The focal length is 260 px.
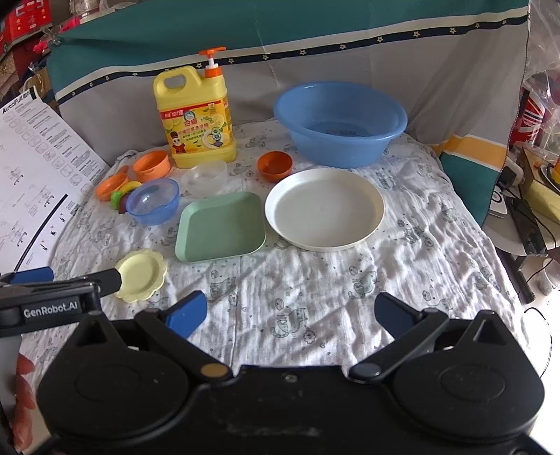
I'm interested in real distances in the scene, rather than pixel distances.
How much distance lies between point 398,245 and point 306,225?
0.145 m

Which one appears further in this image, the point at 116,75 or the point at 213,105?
the point at 116,75

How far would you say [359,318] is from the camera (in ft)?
0.947

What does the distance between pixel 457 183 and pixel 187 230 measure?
0.578m

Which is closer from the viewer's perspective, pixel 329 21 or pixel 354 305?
pixel 354 305

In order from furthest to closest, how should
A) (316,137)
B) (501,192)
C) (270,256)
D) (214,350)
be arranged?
(501,192), (316,137), (270,256), (214,350)

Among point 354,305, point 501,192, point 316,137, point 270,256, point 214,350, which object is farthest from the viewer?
point 501,192

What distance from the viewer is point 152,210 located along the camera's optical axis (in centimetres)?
45.2

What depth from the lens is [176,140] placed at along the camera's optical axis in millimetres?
503

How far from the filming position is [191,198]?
18.44 inches

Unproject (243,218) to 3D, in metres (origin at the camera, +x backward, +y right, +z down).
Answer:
(-0.424, -0.077, -0.020)

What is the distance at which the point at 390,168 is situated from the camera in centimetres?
49.1

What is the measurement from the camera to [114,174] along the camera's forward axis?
0.575 metres

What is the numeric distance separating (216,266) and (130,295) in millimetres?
140

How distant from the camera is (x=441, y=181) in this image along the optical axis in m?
0.468

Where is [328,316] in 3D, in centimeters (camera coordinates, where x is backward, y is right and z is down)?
(-29.6, 4.6, 10.1)

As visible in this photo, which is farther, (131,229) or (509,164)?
(509,164)

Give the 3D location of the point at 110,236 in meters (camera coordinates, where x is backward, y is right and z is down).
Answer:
(-0.424, -0.354, 0.011)

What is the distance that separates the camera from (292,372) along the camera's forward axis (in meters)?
0.056

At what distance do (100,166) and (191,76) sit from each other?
1.639 feet

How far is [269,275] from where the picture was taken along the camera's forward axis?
34.4 centimetres

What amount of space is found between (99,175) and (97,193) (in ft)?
0.713

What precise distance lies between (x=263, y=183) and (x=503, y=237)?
1.719 ft
